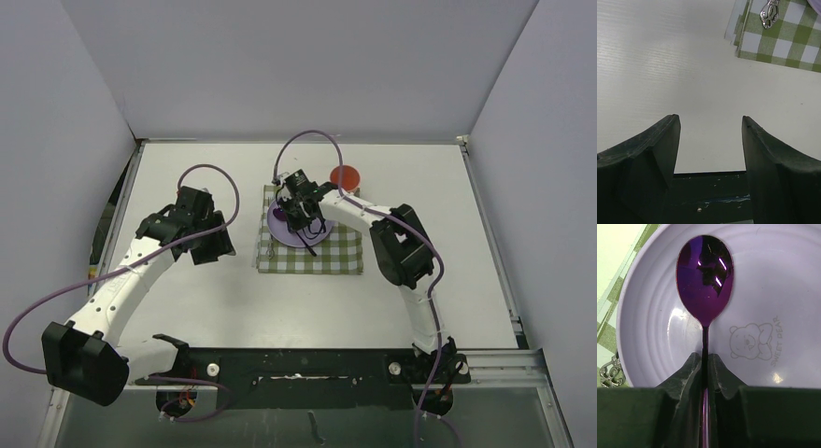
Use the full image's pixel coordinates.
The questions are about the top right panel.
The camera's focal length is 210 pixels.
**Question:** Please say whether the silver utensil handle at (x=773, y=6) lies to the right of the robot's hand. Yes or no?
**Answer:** Yes

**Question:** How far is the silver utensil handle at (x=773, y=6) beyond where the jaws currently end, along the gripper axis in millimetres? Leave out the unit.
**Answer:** 174

